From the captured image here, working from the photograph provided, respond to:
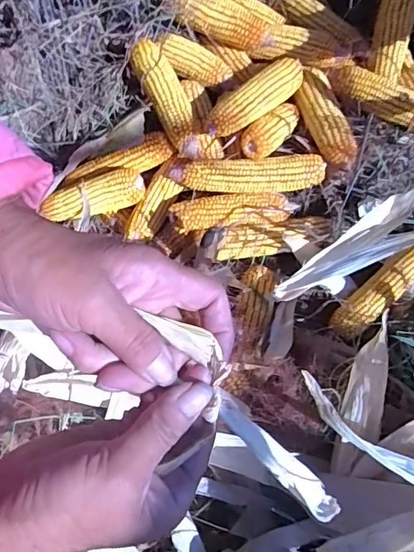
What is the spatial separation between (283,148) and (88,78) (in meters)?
0.321

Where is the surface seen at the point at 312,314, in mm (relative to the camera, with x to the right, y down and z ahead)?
(164, 64, 780)

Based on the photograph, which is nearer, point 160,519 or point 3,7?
point 160,519

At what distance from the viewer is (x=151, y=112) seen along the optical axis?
70.7 cm

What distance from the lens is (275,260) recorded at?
2.438 feet

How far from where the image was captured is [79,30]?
726mm

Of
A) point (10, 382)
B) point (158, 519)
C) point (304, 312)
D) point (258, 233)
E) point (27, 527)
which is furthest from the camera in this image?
point (304, 312)

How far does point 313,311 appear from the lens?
782mm

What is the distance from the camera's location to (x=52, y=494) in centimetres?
18.6

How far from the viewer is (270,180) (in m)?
0.694

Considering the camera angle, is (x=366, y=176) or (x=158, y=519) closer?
(x=158, y=519)

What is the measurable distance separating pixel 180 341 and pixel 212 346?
0.016 m

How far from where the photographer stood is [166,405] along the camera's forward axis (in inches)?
8.54

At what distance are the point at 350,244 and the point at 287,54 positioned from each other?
0.307 meters

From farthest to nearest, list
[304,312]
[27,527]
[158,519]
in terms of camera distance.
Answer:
[304,312], [158,519], [27,527]

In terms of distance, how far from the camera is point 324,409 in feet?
1.635

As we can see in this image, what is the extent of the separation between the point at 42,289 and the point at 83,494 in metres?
0.085

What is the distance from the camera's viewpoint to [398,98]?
28.72 inches

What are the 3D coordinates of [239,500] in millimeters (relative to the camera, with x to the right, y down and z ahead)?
(38, 289, 606)

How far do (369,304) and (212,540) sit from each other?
1.321ft

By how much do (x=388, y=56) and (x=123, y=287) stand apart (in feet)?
2.289

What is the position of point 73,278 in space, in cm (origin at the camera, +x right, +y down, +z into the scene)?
(-5.6, 0.1, 19.2)

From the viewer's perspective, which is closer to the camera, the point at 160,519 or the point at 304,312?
the point at 160,519
